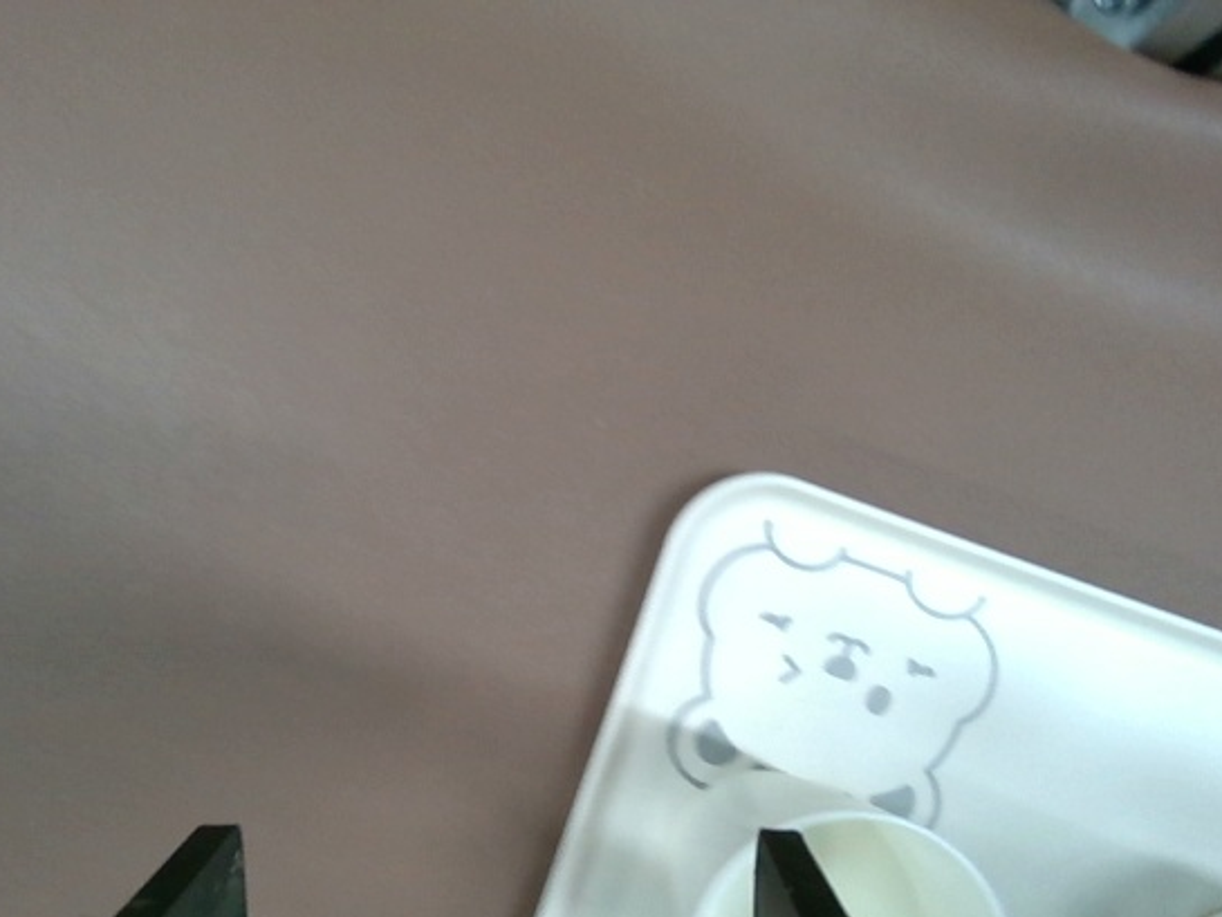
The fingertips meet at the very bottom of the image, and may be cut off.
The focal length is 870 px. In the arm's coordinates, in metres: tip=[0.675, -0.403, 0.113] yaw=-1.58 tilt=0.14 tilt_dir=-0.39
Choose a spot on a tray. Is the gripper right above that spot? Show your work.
Tray: at (1063, 727)
Spot straight below the gripper: (504, 757)
Gap right in the picture ≈ 0.184 m
Gap up in the picture ≈ 0.005 m
Picture right, in the arm's axes = (cos(yaw), sin(yaw)) = (cos(-1.58), sin(-1.58)) = (-0.009, -1.000)
Picture up, in the arm's axes = (-sin(yaw), cos(yaw)) = (1.000, -0.009)
Move = gap right × picture right + gap up × picture up = 0.184 × (-0.009, -1.000) + 0.005 × (1.000, -0.009) = (0.003, -0.184) m
Goal = tip + move = (0.675, -0.403) + (0.003, -0.184) = (0.678, -0.587) m
Distance to move = √(0.003² + (-0.184)²) = 0.184 m
Lined up (within 0.02 m)? 0.184 ≥ 0.02, so no
